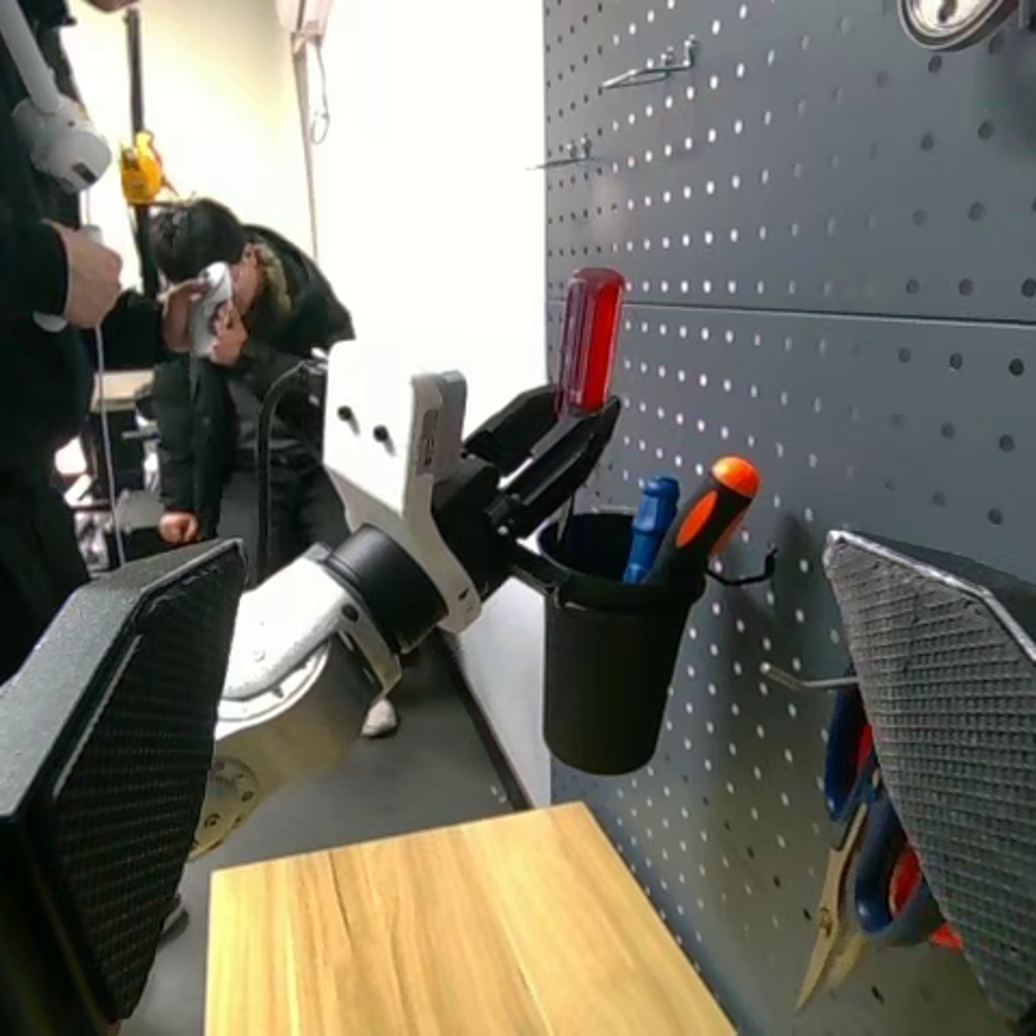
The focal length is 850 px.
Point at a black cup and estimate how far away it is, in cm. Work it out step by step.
Pixel: (611, 646)
Edges: (547, 645), (681, 642)
Apparent size = √((681 − 547)² + (645 − 642)²) = 134 px
True size ≈ 6.5 cm
Distance = focal length × true size / apparent size = 850 × 6.5 / 134 = 41.2 cm
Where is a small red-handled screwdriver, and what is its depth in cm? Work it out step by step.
Pixel: (709, 519)
Edges: (668, 585), (744, 460)
Apparent size = √((744 − 668)² + (585 − 460)²) = 146 px
True size ≈ 6.6 cm
Distance = focal length × true size / apparent size = 850 × 6.6 / 146 = 38.4 cm
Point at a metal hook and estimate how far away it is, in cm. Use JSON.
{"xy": [670, 63], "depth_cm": 43.7}
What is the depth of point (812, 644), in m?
0.380
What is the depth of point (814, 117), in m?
0.335
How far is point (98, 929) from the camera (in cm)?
6.6
